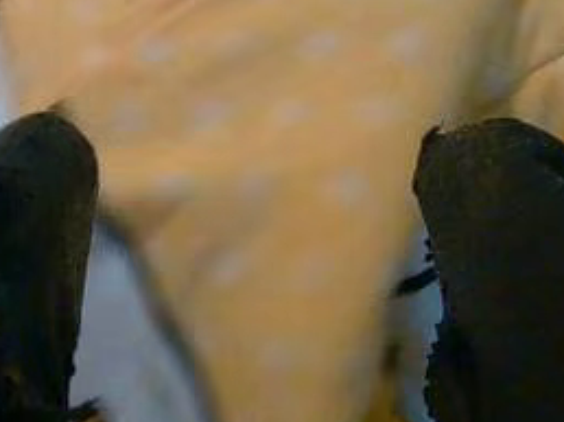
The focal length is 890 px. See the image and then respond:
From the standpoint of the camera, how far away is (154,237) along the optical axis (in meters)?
0.272

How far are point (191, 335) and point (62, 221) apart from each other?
0.629ft

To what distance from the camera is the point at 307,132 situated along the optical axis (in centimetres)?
27.0

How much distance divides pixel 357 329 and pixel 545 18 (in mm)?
141

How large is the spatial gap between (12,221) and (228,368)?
0.199 metres

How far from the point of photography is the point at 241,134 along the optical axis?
273 mm

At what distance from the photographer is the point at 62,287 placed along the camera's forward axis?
0.269 feet

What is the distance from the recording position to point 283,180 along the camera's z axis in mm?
267

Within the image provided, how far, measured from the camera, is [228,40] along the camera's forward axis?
0.283 m

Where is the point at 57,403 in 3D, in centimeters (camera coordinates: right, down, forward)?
(-1.9, 1.6, 7.5)

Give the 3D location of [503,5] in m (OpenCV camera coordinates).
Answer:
(0.079, -0.073, 0.317)

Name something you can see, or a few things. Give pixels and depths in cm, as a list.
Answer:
- blanket [259,75]: 27.8 cm

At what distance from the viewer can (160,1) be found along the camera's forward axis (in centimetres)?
29.6

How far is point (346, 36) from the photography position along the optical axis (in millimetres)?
282

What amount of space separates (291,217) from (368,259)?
0.025 m
